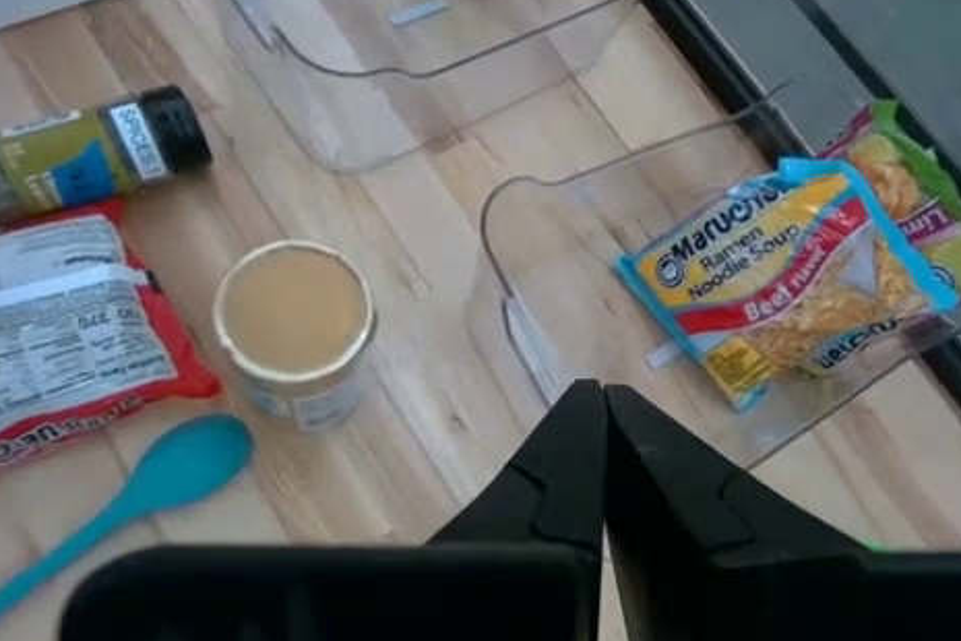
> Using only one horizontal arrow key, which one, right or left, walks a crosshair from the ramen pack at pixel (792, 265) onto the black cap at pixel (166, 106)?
Left
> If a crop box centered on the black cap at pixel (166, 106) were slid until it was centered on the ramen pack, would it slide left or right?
Right
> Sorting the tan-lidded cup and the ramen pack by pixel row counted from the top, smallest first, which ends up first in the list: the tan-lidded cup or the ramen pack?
The ramen pack
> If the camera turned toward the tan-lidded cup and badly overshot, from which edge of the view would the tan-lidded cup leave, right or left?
Right
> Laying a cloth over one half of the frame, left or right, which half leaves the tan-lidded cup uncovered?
Right
